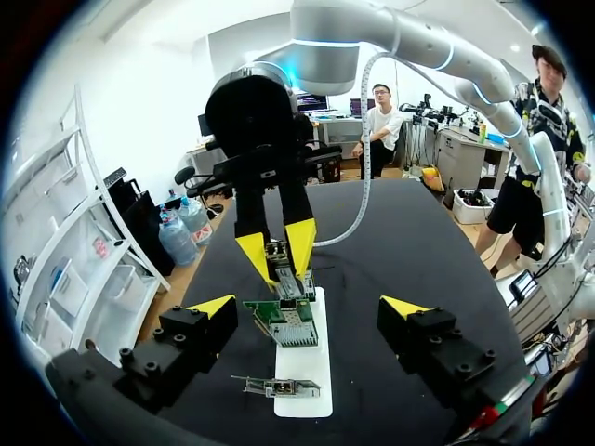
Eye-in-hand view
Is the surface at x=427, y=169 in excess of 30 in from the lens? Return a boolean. true
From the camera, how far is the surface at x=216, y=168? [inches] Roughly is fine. 6
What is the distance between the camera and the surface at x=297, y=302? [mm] 168
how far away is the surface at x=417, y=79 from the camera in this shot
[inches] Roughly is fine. 75
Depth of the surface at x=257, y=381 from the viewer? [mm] 121
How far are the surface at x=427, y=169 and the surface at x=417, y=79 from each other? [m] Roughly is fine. 1.81
